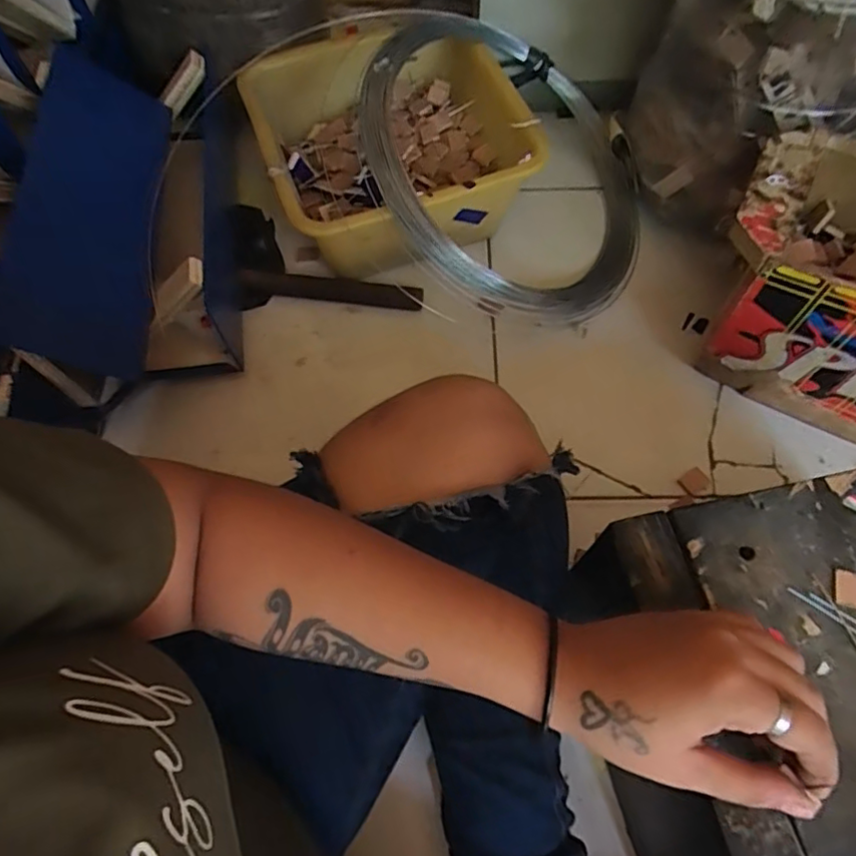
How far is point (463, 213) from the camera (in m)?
0.590
